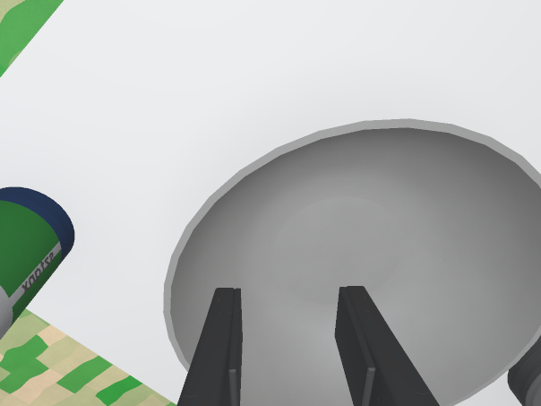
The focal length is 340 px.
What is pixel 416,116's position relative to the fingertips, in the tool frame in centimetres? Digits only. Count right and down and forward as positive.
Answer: [+6.6, -4.8, +7.6]
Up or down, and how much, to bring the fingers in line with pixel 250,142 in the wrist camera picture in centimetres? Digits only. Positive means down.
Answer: -3.5
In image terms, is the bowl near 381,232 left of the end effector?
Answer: no
